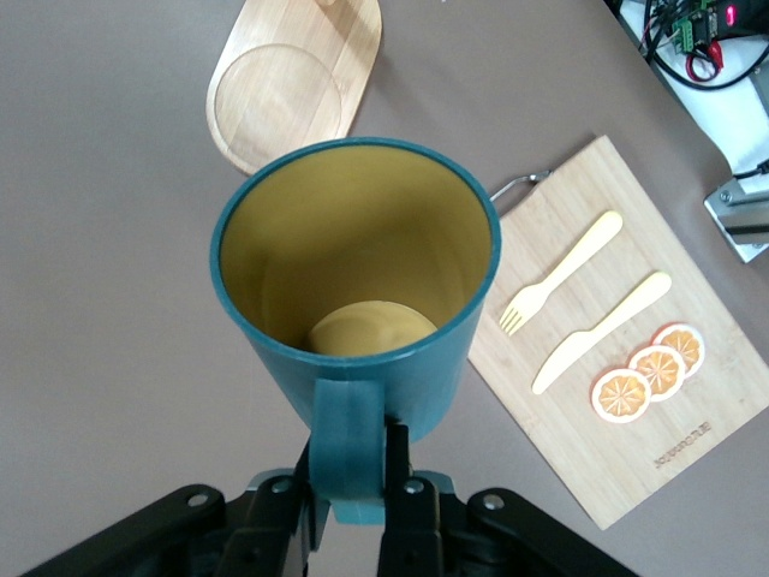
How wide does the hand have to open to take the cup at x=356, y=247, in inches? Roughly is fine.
3 in, roughly.

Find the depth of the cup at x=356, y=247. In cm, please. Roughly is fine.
The cup at x=356, y=247 sits about 18 cm away.

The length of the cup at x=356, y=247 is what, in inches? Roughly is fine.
About 4 in.

